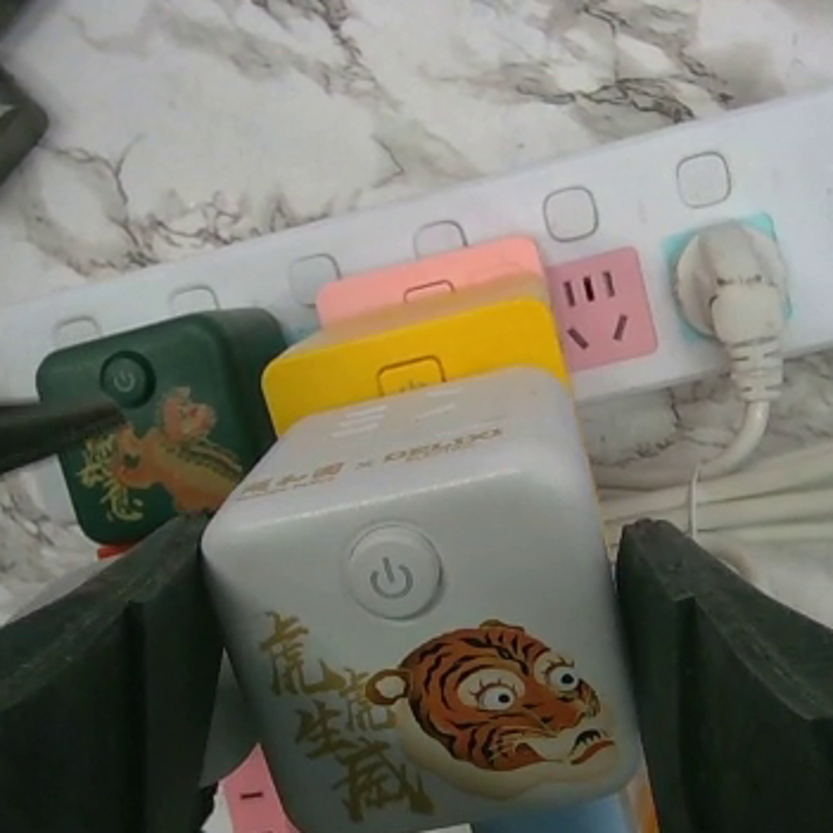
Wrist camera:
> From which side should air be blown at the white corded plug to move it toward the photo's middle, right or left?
right
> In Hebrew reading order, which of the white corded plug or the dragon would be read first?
the white corded plug
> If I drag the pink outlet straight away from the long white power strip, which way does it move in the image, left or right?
left
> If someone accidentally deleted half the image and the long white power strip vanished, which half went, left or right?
right
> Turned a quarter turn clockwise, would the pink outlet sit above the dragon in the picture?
no
